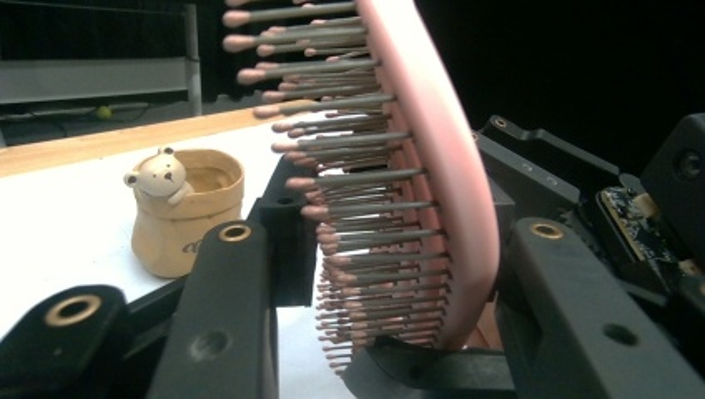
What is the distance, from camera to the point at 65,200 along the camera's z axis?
329 mm

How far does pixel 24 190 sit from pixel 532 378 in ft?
1.407

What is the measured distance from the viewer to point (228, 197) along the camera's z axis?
0.874 feet

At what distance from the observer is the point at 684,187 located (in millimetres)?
112

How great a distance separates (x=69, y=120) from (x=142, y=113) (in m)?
0.319

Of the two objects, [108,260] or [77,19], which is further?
[77,19]

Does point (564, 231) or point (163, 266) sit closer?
point (564, 231)

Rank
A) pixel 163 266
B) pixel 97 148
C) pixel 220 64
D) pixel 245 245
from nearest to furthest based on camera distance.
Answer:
1. pixel 245 245
2. pixel 163 266
3. pixel 97 148
4. pixel 220 64

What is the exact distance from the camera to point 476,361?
3.18 inches

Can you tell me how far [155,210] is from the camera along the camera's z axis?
24.5 centimetres

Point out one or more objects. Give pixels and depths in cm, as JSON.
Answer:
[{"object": "pink brush", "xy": [433, 167], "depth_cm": 6.3}]

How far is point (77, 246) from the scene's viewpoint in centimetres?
28.8

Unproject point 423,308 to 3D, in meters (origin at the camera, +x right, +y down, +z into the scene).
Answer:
(0.015, 0.023, 0.078)

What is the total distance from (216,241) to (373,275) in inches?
1.31

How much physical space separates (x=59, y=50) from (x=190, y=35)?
19.21 inches

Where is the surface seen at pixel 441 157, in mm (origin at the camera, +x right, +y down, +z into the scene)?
(15, -7, 62)

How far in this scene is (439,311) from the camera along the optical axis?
0.077 meters

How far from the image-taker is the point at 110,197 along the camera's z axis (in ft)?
1.131
